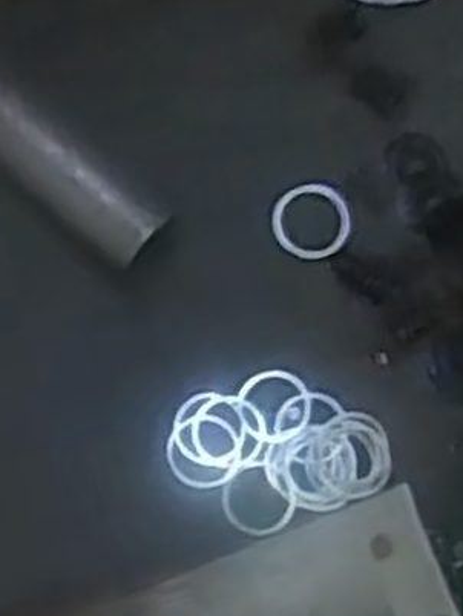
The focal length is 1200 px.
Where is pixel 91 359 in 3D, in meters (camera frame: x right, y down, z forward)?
(-0.046, 0.017, 0.387)

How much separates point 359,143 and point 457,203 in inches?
1.49

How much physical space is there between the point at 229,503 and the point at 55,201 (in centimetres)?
11.0

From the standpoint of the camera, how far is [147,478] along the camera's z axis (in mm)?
380

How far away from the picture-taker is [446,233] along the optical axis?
39.9 centimetres

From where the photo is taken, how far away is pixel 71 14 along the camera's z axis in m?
0.41

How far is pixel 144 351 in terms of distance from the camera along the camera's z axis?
0.39 m

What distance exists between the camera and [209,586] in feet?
1.15

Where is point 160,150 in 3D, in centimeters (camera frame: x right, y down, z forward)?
(-2.4, -5.2, 40.0)

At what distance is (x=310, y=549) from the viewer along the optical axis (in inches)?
13.94

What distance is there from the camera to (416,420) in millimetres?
386

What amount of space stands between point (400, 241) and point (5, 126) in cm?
13.3

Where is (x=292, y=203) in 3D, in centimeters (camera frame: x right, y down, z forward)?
(2.0, -3.5, 40.1)

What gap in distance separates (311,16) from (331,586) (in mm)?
192

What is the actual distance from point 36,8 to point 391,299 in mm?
155

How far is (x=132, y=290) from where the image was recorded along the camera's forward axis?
0.39 meters

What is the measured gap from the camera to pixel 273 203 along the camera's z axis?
400 mm

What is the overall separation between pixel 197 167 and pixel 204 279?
0.04 meters
